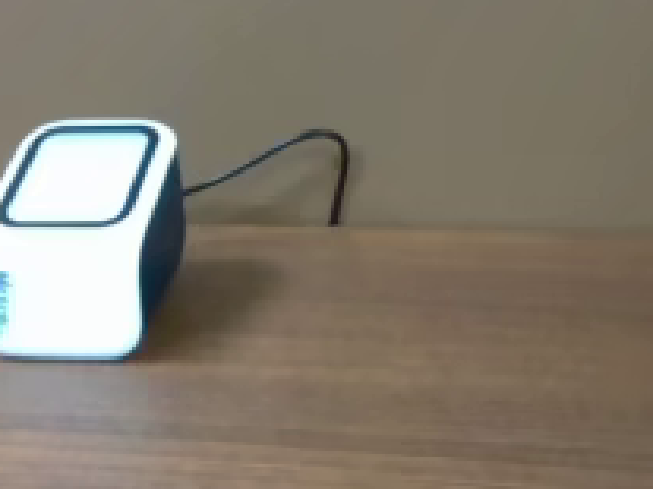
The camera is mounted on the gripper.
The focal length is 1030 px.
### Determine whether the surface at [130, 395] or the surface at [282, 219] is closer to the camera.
The surface at [130, 395]

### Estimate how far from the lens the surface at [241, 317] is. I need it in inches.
21.6 inches

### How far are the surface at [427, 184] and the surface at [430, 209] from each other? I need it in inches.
0.7 inches

